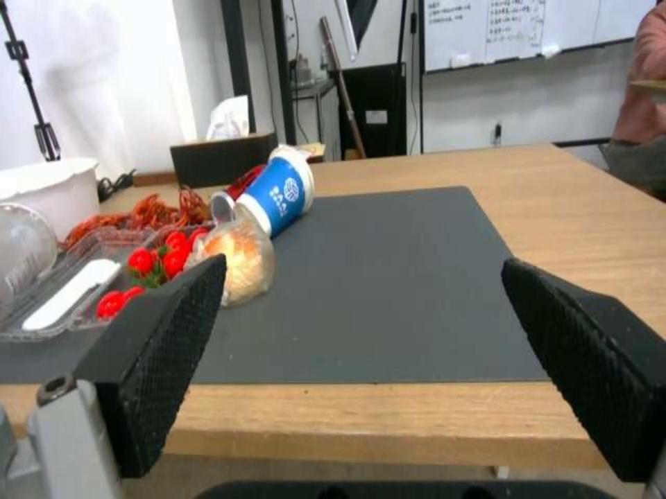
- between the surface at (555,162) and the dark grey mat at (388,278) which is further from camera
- the surface at (555,162)
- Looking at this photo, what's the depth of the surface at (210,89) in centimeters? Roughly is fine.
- 89 cm
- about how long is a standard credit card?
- about 8.6 cm
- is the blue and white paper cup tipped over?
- yes, it's leaning on its side
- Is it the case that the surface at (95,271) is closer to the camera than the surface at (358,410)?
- no
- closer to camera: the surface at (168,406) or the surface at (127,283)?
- the surface at (168,406)
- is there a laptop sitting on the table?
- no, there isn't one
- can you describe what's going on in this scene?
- a gripper with two black fingers is facing a wooden table with a dark mat on it. food and packaging are bunched up on the left, including a tipped paper cup, a wrapped bun and some small red tomatoes. behind the table there's a whiteboard with writing, and part of a person shows at the right edge.
